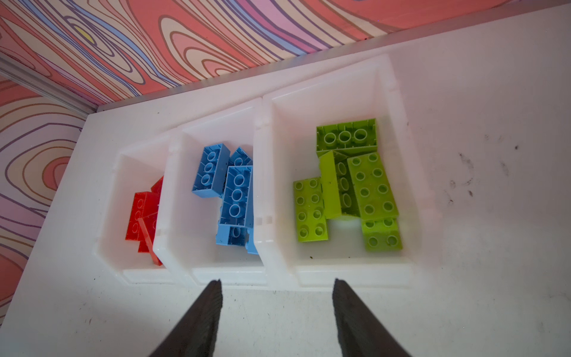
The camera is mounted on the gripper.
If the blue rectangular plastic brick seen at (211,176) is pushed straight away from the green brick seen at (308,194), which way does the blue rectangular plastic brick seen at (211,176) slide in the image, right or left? left
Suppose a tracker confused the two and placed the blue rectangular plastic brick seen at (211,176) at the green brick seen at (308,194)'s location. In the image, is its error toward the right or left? right
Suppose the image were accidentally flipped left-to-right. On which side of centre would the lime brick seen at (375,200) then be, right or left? left
